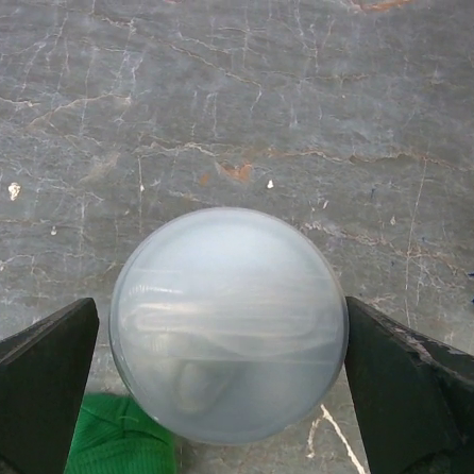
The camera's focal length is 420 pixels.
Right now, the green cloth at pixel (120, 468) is seventy-one millimetres from the gripper tips.
